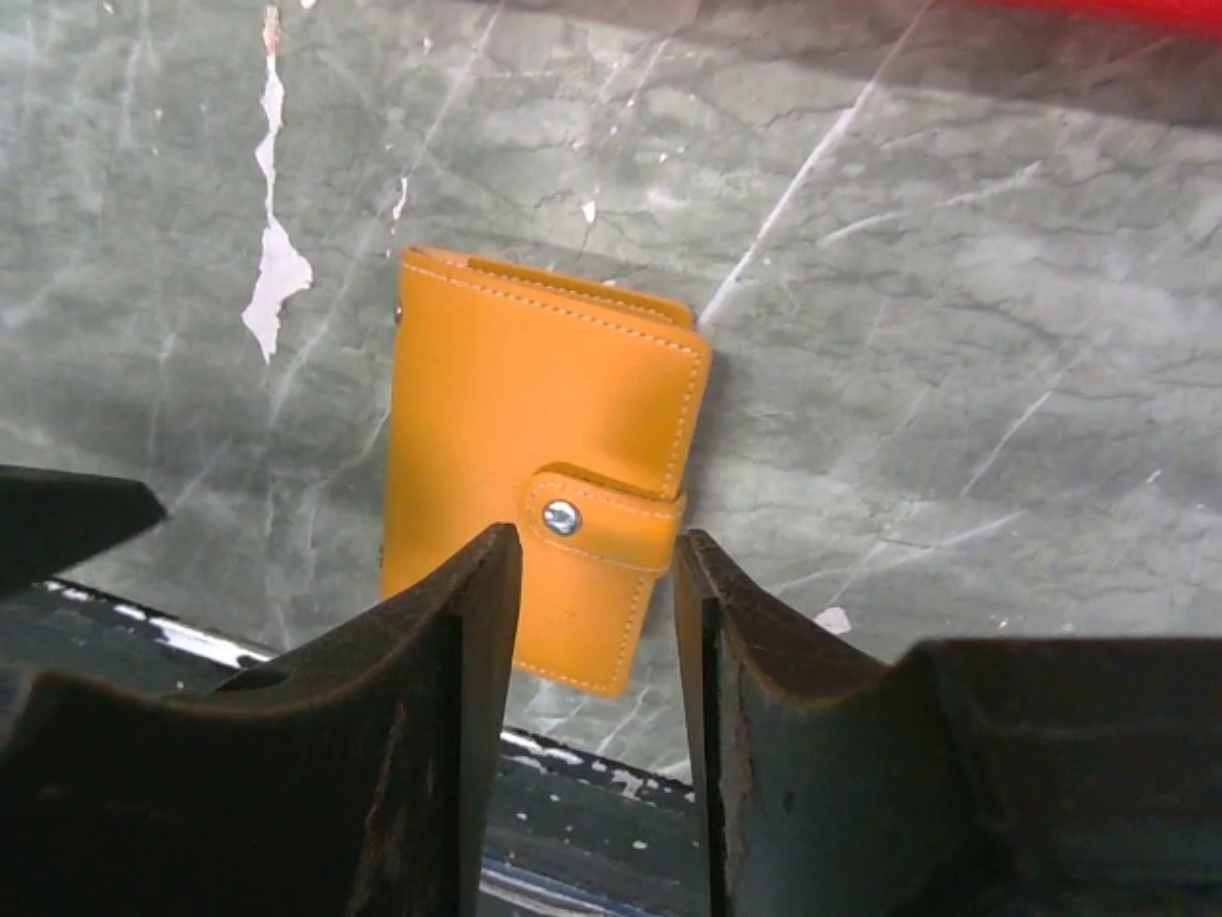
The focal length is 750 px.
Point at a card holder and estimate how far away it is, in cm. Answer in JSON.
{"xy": [548, 390], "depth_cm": 17.5}
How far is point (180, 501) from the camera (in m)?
0.24
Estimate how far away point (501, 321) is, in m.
0.17
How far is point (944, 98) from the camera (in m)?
0.15
